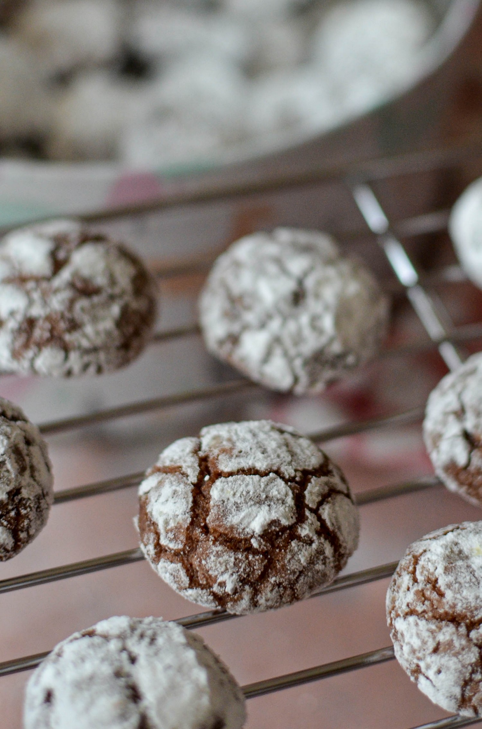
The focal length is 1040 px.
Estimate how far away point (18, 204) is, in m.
0.248
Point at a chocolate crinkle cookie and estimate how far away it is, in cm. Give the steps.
Position in the image: (245, 517)
Endpoints: (140, 510), (357, 523)
Span in the image = √((357 - 140)² + (523 - 510)²) = 217 px
Real span ≈ 4.1 cm
Depth = focal length × real span / span in the image = 1040 × 4.1 / 217 = 19.6 cm
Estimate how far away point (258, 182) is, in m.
0.253
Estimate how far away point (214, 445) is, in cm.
20.5
